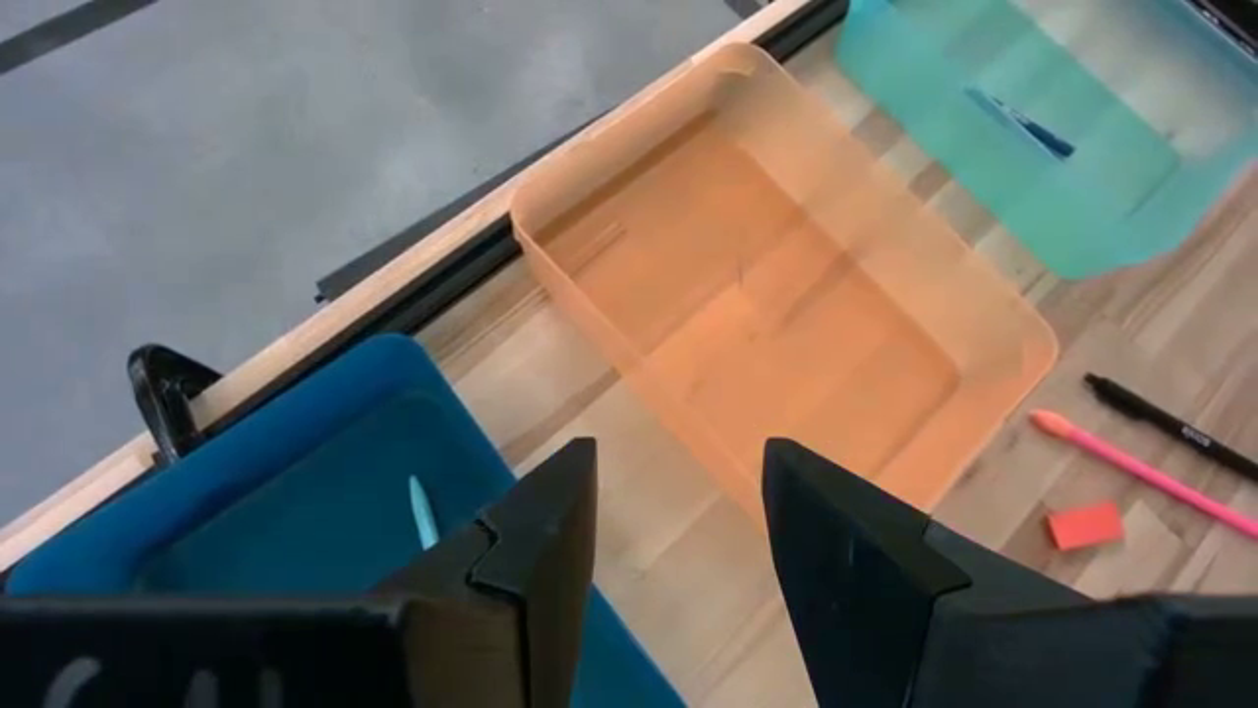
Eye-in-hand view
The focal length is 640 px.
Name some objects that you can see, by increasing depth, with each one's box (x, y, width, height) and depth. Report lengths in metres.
1. blue plastic bin: [6, 334, 676, 374]; 0.332 m
2. red eraser: [1048, 502, 74, 49]; 0.376 m
3. pink pencil: [1030, 409, 228, 130]; 0.392 m
4. orange plastic bin: [511, 45, 545, 472]; 0.404 m
5. black marker: [1085, 374, 173, 106]; 0.405 m
6. teal plastic bin: [835, 0, 423, 279]; 0.471 m

